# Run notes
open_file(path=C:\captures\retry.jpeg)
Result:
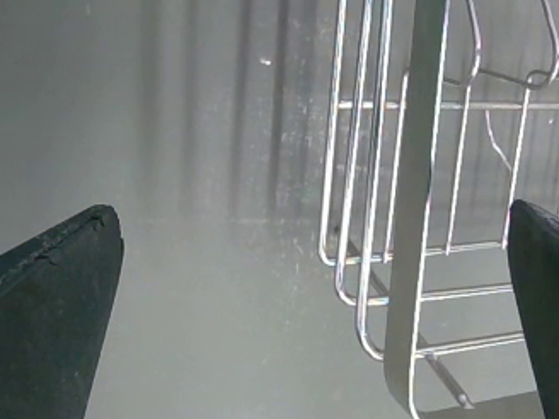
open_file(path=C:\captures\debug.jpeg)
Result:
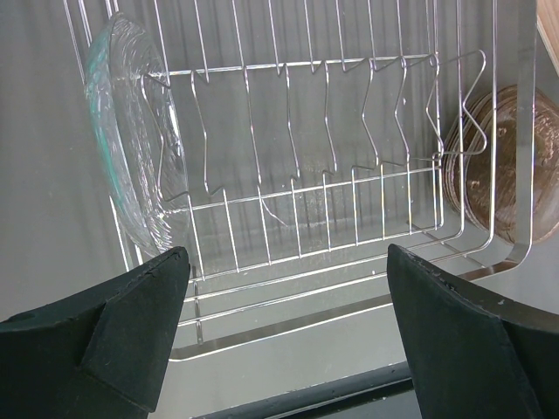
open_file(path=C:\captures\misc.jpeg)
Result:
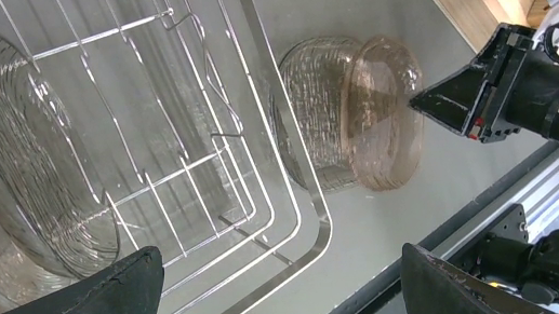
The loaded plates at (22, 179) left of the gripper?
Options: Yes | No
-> Yes
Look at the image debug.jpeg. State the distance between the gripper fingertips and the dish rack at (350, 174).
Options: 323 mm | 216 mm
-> 216 mm
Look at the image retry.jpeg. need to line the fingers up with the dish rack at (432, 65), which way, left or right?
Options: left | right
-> right
